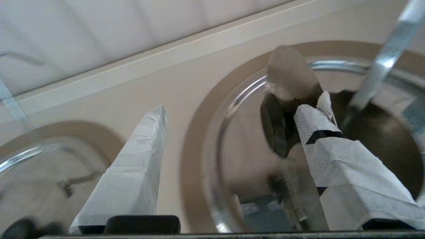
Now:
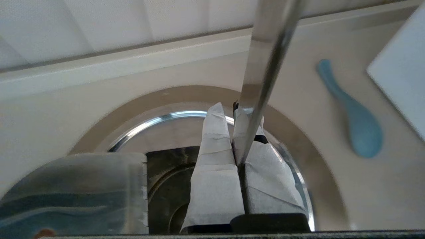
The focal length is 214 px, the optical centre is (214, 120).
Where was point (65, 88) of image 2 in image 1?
[192, 53]
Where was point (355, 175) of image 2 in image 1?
out of view
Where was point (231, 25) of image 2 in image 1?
out of view
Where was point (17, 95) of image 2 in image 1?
[156, 64]
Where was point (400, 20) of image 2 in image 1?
out of view
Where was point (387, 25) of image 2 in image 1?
out of view
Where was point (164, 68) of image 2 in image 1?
[279, 24]
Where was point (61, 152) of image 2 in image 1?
[198, 101]
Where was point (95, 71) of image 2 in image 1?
[217, 33]
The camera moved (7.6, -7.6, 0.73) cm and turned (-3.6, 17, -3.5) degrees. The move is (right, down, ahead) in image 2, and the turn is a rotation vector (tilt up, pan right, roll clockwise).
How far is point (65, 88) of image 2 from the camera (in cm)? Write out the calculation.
Same point in image 1: (192, 53)
Lens distortion: small
With the camera's turn undone = (192, 53) rotated by (3.6, -17, 3.5) degrees = (128, 29)
Shift in x = 128 - 65 = 63 px
Pixels from centre = 128 - 214 = -86 px
Depth = (focal length * move right - pixels from centre * move ahead) / shift = (214 * 7.6 - (-86) * 0.73) / 63 = (1626.4 - (-62.78)) / 63 = 1689.18 / 63 = 26.8 cm
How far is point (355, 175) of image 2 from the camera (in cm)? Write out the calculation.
Same point in image 1: out of view, so can't triangulate
Estimated depth: about 24.7 cm
